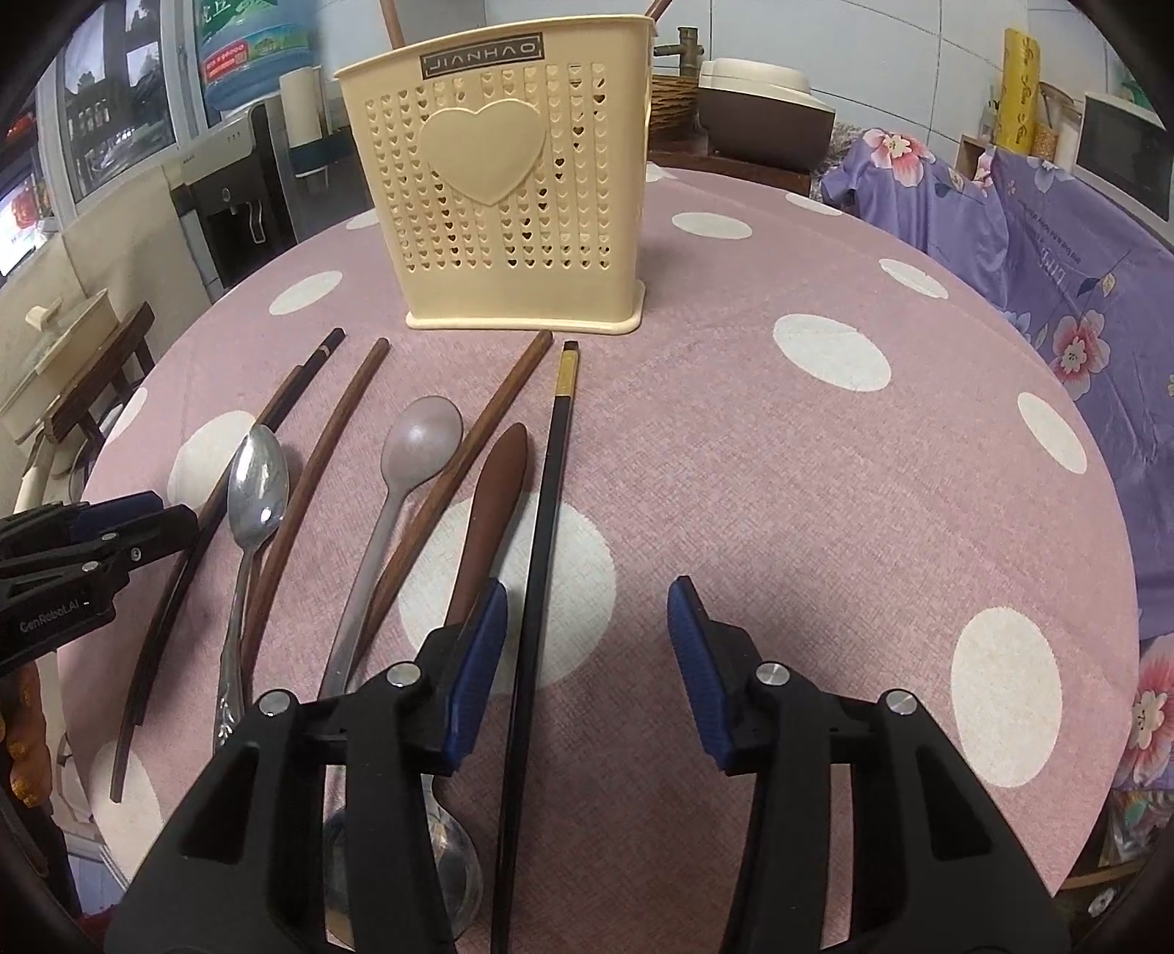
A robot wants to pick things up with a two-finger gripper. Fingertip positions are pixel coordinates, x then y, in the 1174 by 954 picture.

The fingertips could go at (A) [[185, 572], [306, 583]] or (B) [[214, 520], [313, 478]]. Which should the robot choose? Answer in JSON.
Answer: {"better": "B", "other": "slips"}

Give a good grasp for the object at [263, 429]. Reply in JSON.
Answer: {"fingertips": [[219, 481], [338, 474]]}

